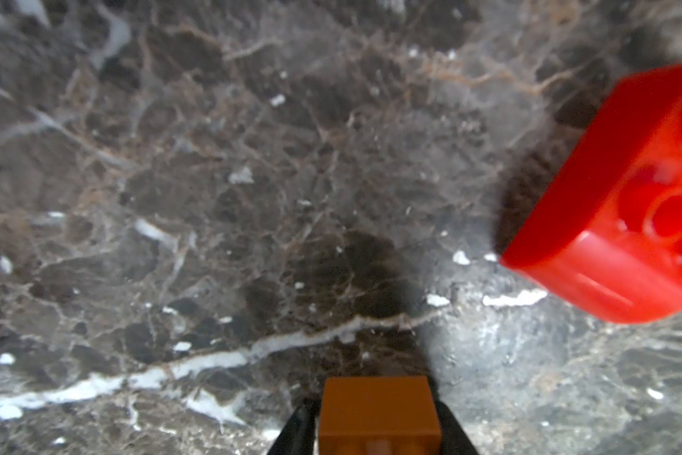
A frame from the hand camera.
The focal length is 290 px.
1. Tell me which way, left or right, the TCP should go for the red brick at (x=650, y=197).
right
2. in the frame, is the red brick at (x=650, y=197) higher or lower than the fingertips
higher
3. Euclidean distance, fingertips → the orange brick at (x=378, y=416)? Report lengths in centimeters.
1.9
